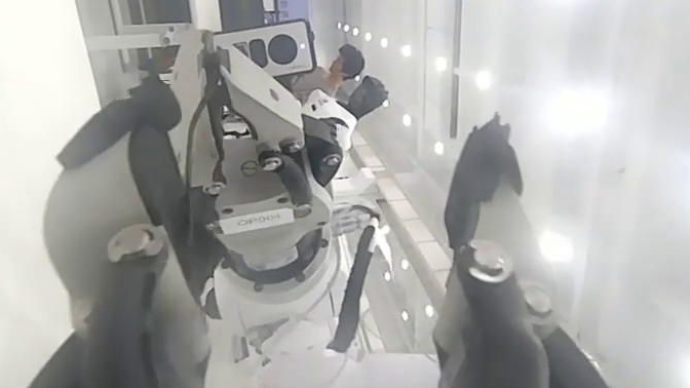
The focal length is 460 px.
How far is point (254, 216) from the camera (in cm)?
20.9
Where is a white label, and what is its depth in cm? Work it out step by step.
Pixel: (274, 217)
Endpoints: (221, 227), (294, 214)
Size in pixels = √((294 - 221)² + (227 - 214)²) = 74 px
Physical size ≈ 3.4 cm
Distance = focal length · physical size / size in pixels = 460 · 3.4 / 74 = 21.1 cm
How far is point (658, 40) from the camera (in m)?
3.919
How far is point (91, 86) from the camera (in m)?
0.637
